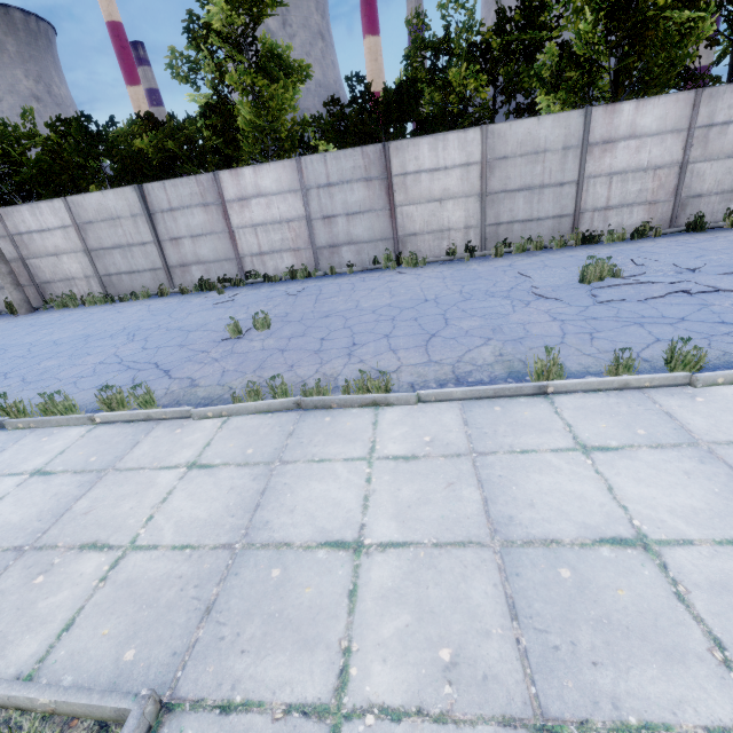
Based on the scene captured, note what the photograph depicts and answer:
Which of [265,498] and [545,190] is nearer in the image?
[265,498]

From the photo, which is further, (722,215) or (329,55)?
(329,55)

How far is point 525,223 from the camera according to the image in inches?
473

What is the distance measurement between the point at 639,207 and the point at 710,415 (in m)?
10.9

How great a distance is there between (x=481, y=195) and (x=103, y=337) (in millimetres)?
11651

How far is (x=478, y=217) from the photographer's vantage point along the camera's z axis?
1201 cm

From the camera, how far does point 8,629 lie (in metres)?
2.58

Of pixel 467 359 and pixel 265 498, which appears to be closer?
pixel 265 498

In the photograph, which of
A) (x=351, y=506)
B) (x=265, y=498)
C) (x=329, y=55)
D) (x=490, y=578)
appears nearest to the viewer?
(x=490, y=578)

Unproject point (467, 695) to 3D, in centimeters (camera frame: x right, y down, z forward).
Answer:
(53, 171, 191)

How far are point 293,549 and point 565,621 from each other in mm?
1876

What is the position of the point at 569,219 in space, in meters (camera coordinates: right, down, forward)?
(6.56, -4.75, 11.82)

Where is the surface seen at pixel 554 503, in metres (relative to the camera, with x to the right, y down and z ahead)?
(1.50, 1.09, 2.91)

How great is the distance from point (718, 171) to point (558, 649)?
1493 centimetres

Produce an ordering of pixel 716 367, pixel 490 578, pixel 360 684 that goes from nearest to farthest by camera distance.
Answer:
pixel 360 684 → pixel 490 578 → pixel 716 367

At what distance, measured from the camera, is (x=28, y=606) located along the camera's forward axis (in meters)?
2.73

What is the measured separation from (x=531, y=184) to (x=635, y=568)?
12.0 m

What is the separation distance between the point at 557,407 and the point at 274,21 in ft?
280

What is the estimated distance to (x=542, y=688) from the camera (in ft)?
6.20

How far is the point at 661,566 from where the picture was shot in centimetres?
236

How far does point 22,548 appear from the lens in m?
3.26

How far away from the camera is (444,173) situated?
11.5 metres

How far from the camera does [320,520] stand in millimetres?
3082
